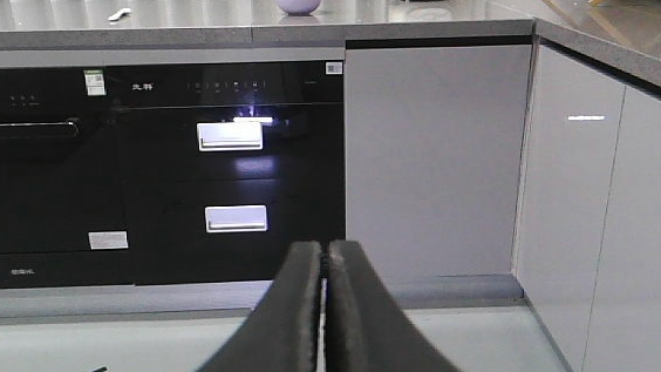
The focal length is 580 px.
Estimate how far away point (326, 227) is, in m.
1.574
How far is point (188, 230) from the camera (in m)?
1.566
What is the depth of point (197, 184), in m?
1.521
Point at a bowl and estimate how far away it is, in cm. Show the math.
Position in the image: (297, 1)
Edges: (277, 2), (320, 2)
Span in pixels = 320 - 277 = 43 px
Real span ≈ 11.3 cm
Distance from the camera = focal length × real span / span in pixels = 580 × 11.3 / 43 = 152.4 cm
